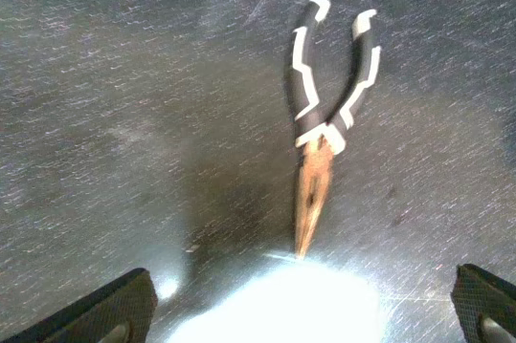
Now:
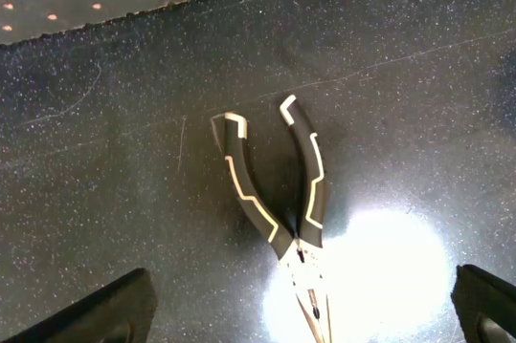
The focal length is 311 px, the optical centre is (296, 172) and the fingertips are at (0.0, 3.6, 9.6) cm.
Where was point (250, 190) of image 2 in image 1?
[308, 61]
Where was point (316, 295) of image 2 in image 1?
[317, 184]
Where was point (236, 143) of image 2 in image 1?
[311, 22]
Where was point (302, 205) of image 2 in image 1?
[343, 101]
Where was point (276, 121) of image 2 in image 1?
[344, 32]
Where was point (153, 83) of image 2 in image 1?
out of view
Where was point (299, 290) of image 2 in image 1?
[301, 172]
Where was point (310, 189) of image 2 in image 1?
[355, 89]
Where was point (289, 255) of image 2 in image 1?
[309, 137]
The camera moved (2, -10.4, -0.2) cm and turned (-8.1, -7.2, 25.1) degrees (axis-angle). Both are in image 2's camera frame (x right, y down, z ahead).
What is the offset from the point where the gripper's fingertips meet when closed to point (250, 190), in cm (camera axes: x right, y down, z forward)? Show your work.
In image 1: (308, 61)
Lens distortion: small
Without the rotation = (308, 61) rotated by (8.1, 7.2, -25.1) degrees = (287, 7)
Parallax in y = 7 − 190 = -183 px
Pixels from centre = 7 − 172 = -165 px
Depth = (focal length × move down − pixels from centre × move ahead) / parallax = (311 × (-10.4) − (-165) × (-0.2)) / (-183) = (-3234.4 − 33) / (-183) = -3267.4 / (-183) = 17.9 cm
Right of the camera = (x − centre x) × depth / focal length = (250 − 296) × 17.9 / 311 = -2.6 cm
Down from the camera = (y − centre y) × depth / focal length = (190 − 172) × 17.9 / 311 = 1.0 cm
From the fingertips = (right, down, depth) − fingertips = (-2.6, 1.0, 17.9) − (0.0, 3.6, 9.6) = (-2.6, -2.6, 8.3) cm
Would the fingertips close on that exact spot? no
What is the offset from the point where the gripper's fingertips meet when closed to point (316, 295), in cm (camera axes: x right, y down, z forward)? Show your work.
In image 1: (317, 184)
Lens distortion: small
Without the rotation = (317, 184) rotated by (8.1, 7.2, -25.1) degrees = (349, 122)
Parallax in y = 122 − 295 = -173 px
Pixels from centre = 122 − 172 = -50 px
Depth = (focal length × move down − pixels from centre × move ahead) / parallax = (311 × (-10.4) − (-50) × (-0.2)) / (-173) = (-3234.4 − 10) / (-173) = -3244.4 / (-173) = 18.8 cm
Right of the camera = (x − centre x) × depth / focal length = (316 − 296) × 18.8 / 311 = 1.2 cm
Down from the camera = (y − centre y) × depth / focal length = (295 − 172) × 18.8 / 311 = 7.4 cm
From the fingertips = (right, down, depth) − fingertips = (1.2, 7.4, 18.8) − (0.0, 3.6, 9.6) = (1.2, 3.8, 9.2) cm
Would the fingertips close on that exact spot? no
